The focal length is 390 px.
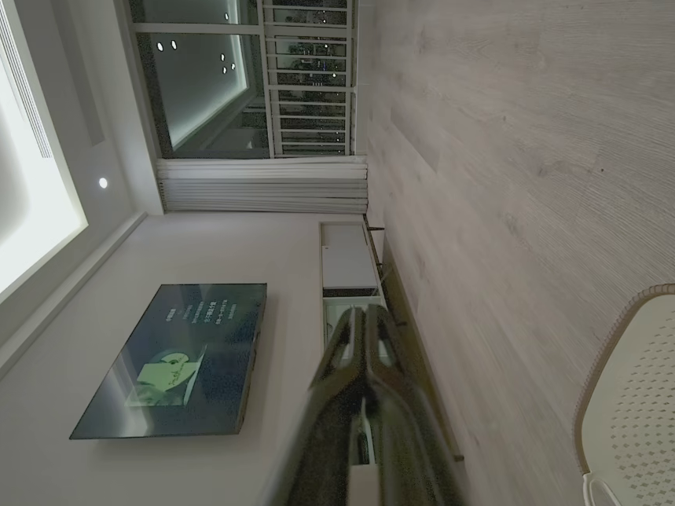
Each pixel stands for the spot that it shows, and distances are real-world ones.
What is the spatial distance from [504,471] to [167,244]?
128.22 inches

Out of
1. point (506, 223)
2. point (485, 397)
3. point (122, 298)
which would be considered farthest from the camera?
point (122, 298)

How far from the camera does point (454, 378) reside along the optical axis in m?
1.514

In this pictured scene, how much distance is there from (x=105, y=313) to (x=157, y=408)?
1.131 m

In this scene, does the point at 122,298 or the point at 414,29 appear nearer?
the point at 414,29

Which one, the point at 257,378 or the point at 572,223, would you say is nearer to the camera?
the point at 572,223

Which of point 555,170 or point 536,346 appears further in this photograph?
point 536,346

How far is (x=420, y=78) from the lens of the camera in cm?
189.4

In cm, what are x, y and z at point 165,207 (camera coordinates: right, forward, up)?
(-180.6, 424.7, 47.3)

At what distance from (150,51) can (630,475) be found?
499.8 centimetres

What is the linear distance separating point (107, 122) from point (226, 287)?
2.474m

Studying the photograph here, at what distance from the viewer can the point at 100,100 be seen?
3881 millimetres

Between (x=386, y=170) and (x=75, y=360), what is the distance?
230.7 cm

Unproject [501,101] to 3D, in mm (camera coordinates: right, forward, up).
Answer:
(445, 1035, 409)

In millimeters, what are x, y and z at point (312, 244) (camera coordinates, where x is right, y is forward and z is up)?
(-220, 3527, 70)

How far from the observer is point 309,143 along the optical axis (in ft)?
14.058

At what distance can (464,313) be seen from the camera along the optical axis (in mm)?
1377

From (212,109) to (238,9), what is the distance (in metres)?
1.040

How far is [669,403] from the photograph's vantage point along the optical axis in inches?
18.26

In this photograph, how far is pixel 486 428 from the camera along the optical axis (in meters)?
1.220

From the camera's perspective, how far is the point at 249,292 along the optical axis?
8.659 feet

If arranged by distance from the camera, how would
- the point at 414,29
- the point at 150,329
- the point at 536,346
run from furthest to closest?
the point at 150,329 > the point at 414,29 > the point at 536,346

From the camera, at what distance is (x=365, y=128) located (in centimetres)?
401.7
